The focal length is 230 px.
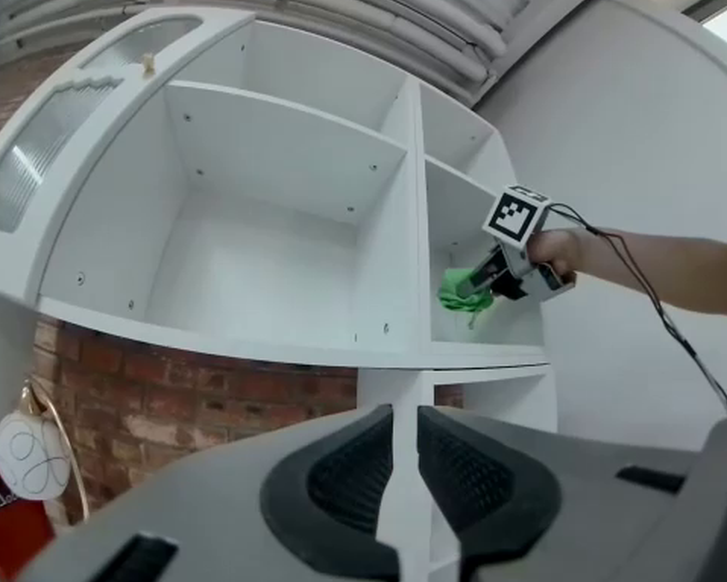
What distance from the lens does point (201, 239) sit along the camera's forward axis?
0.423 m

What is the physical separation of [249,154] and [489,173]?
0.571 meters

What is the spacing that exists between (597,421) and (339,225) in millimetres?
898

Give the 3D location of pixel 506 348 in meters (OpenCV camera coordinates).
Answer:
(0.203, 0.085, 0.284)

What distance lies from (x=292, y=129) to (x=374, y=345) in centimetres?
35.2

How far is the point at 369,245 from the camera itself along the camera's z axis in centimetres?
43.0

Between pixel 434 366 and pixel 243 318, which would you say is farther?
pixel 243 318

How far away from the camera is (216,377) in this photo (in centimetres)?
42.1

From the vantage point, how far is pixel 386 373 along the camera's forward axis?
0.318 m

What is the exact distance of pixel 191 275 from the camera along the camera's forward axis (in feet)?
1.320

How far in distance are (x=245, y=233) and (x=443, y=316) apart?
1.646 ft

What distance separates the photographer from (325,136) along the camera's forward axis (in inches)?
12.54

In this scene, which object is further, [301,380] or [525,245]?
[301,380]

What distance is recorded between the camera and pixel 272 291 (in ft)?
1.470

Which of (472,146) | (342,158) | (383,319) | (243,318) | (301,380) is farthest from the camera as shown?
(472,146)

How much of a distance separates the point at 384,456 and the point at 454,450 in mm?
37

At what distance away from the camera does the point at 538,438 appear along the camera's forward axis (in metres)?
0.055

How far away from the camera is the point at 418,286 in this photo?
261 mm

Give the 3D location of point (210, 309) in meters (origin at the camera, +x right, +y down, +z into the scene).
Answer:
(-0.287, 0.033, 0.401)

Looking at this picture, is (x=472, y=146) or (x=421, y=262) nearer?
(x=421, y=262)

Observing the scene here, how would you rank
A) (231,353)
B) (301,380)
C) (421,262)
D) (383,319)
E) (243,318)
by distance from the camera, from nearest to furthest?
(231,353) → (421,262) → (383,319) → (243,318) → (301,380)

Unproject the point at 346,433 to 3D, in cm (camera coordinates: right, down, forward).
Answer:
(-0.8, 5.4, 7.9)

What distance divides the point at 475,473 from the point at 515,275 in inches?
11.10
